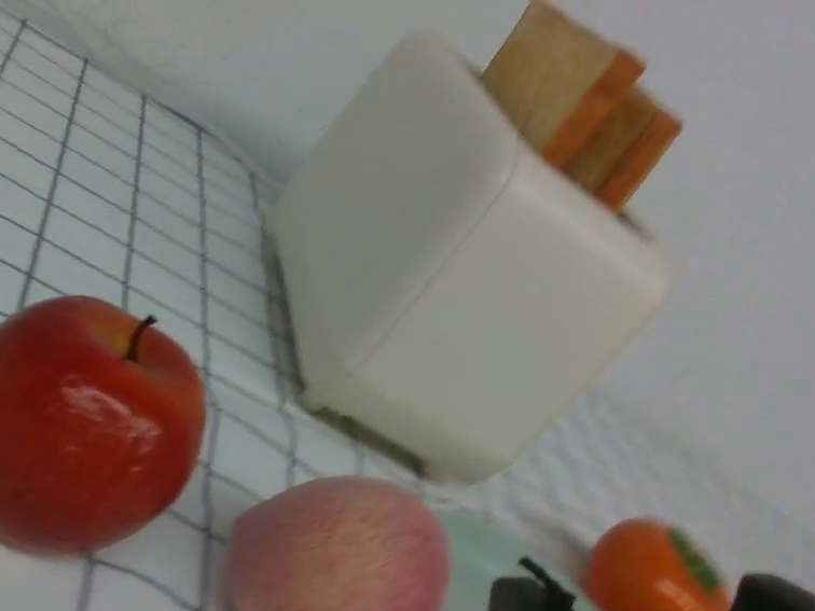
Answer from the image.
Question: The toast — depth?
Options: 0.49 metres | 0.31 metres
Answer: 0.49 metres

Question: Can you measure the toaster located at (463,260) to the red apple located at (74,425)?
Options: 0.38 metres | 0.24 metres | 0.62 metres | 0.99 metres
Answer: 0.24 metres

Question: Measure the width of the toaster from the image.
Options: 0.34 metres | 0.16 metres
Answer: 0.16 metres

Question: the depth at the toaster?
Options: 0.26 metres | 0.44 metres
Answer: 0.44 metres

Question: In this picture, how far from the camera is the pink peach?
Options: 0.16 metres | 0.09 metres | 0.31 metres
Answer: 0.31 metres

